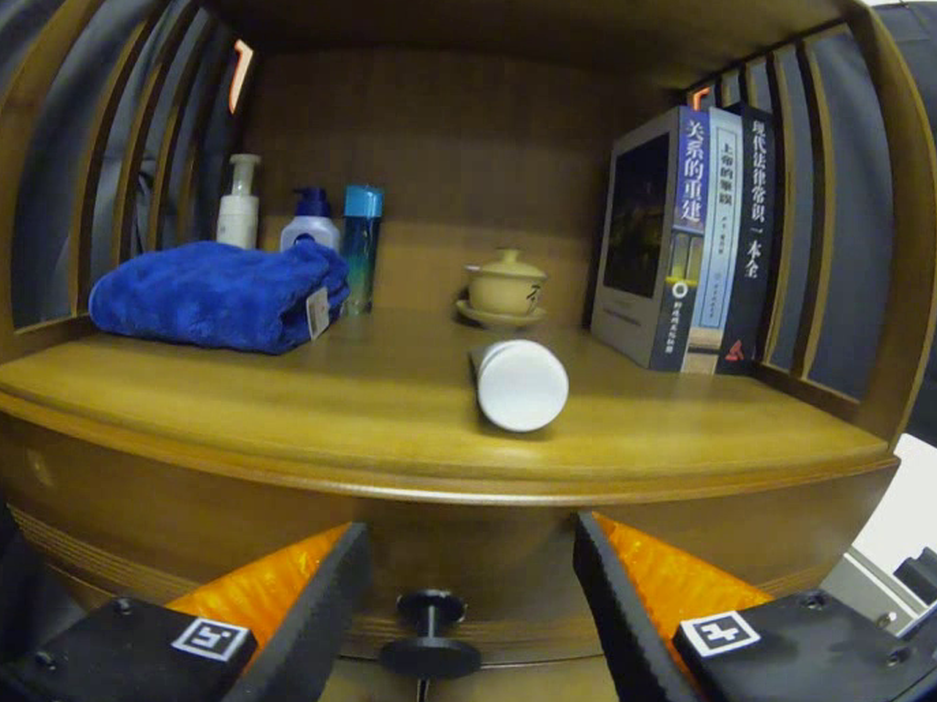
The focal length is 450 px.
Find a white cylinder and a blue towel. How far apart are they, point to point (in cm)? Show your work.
White cylinder: pixel (518, 374), depth ≈ 18.5 cm
Blue towel: pixel (203, 292), depth ≈ 25.8 cm
Gap across the image ≈ 20.7 cm
Depth gap = 25.8 − 18.5 = 7.3 cm
Straight-line distance = √(gap across the image² + depth gap²) = √(20.7² + 7.3²) = 21.9 cm
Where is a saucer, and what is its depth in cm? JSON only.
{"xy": [488, 319], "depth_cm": 45.8}
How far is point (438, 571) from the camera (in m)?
0.157
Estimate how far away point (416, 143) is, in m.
0.484
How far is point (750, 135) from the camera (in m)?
0.291
